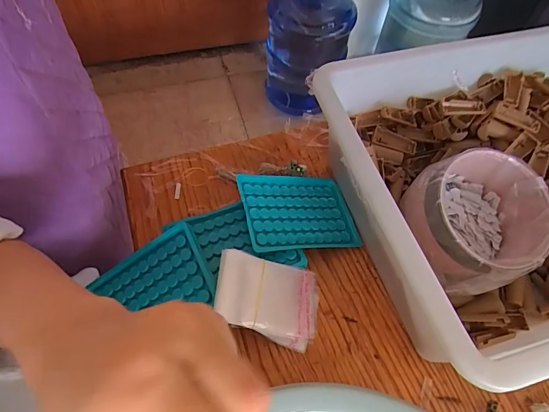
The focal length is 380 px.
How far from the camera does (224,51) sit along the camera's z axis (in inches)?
52.31

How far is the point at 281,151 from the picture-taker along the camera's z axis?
0.49 m

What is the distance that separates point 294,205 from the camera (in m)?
0.42

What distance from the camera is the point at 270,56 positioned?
1.03 metres

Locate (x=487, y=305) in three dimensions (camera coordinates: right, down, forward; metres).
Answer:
(0.206, 0.097, 0.365)

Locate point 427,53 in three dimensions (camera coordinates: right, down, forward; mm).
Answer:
(164, -163, 405)

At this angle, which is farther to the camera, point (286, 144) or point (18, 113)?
point (286, 144)

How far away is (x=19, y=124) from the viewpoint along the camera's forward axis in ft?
1.00

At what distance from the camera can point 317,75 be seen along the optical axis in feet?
1.27

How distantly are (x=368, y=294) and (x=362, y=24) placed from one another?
1.00 m

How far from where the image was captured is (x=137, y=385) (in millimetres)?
113

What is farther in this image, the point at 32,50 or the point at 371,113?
the point at 371,113

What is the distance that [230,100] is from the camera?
4.137 feet

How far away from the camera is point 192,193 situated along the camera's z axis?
1.480 feet

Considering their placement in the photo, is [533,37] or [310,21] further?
[310,21]

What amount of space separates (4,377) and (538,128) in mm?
529

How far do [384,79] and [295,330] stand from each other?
282 millimetres

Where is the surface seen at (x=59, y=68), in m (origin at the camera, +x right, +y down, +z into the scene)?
(-0.210, -0.134, 0.366)

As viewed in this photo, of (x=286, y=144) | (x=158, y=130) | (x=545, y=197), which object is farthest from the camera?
(x=158, y=130)

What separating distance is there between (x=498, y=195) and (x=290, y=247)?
221mm

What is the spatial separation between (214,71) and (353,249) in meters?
1.05

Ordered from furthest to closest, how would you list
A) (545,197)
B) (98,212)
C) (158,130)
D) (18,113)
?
(158,130), (98,212), (545,197), (18,113)

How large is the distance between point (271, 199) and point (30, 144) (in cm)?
22.9
